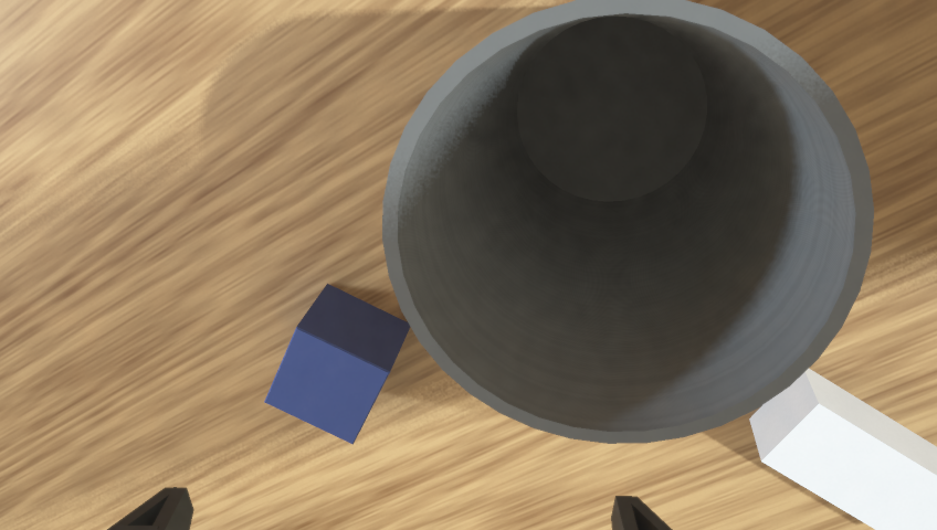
The cup at (628, 220) is positioned to the gripper's right.
Counting only the direction the gripper points, the block at (849, 454) is ahead of the jaw tips by 8.9 cm.
Taken left-right from the claw, the block at (849, 454) is located 12.9 cm to the right.
The horizontal offset in the image from the tool tip to the cube at (337, 363) is 3.3 cm to the left.
